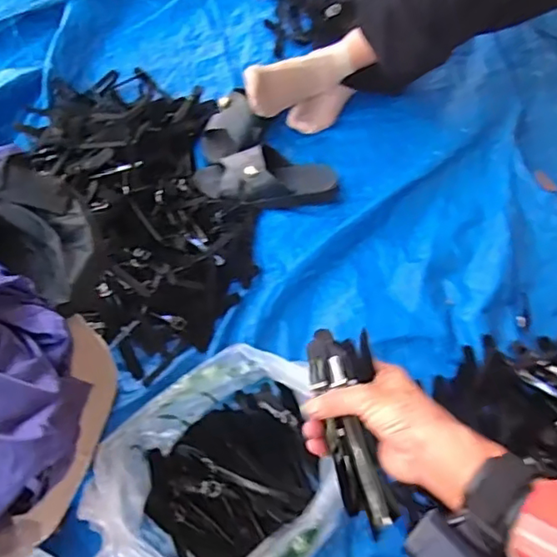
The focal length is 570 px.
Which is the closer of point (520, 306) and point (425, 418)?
point (425, 418)

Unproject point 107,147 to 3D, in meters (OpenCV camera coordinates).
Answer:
(-0.263, -0.203, 0.877)

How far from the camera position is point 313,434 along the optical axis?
45.4cm

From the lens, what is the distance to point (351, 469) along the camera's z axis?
0.450m

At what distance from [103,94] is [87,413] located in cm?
60.2

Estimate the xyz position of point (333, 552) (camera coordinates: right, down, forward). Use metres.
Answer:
(0.066, 0.328, 0.680)

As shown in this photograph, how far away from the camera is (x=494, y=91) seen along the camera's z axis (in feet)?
3.254

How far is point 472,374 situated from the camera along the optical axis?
2.559 ft

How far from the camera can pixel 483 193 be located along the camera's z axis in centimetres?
92.1

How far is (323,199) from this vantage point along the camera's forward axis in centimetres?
91.9

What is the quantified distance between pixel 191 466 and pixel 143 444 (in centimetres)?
6.5

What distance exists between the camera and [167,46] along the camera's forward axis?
3.674 feet

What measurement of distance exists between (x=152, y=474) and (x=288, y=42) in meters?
0.815

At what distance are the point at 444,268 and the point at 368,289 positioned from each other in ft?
0.402

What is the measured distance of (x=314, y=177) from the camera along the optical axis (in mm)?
880

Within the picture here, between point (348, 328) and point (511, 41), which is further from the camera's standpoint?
point (511, 41)

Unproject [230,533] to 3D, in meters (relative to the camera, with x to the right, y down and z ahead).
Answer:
(-0.057, 0.302, 0.673)

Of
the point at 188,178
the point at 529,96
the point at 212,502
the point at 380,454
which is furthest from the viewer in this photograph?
the point at 529,96

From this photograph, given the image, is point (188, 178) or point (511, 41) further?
point (511, 41)

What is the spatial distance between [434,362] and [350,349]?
14.29 inches

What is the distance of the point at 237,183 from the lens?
34.66 inches

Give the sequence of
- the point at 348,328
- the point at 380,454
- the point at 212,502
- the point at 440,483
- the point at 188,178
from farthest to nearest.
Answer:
the point at 188,178, the point at 348,328, the point at 212,502, the point at 380,454, the point at 440,483

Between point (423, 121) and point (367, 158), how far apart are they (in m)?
0.131
